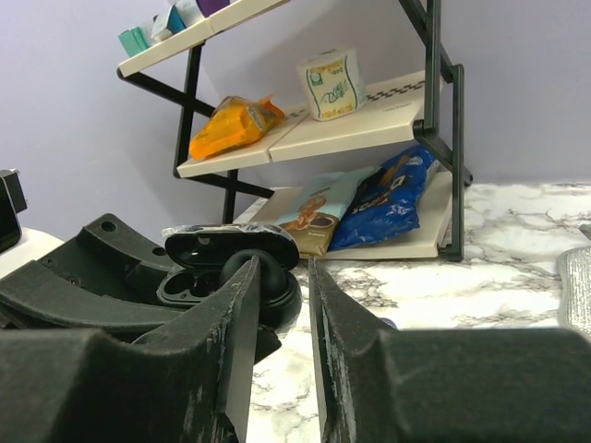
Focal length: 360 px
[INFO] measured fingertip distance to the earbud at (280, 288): 0.8 centimetres
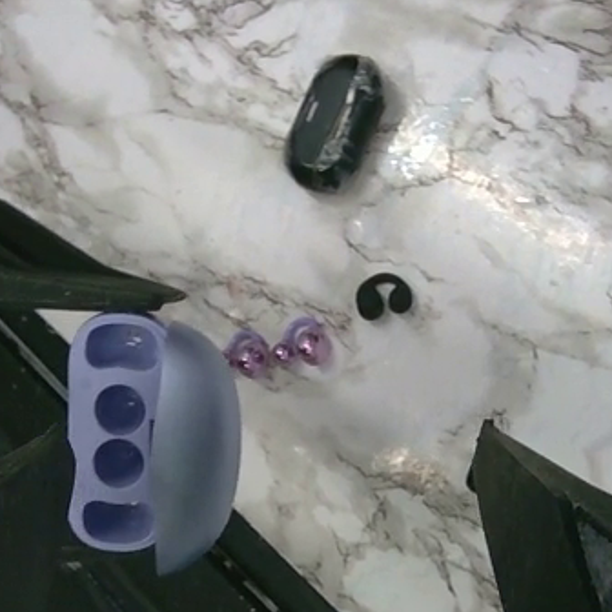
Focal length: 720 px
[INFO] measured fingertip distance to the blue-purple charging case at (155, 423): 3.6 centimetres
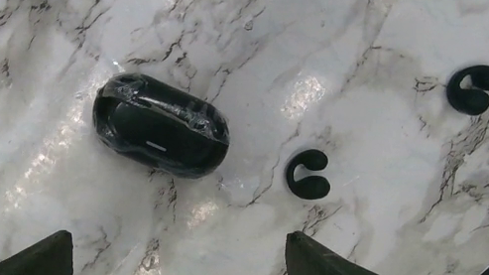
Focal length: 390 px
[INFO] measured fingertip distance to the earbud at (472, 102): 17.5 centimetres
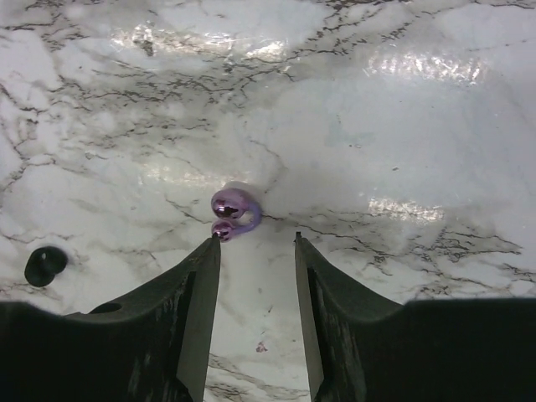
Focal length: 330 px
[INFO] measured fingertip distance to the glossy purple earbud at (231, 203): 3.2 centimetres
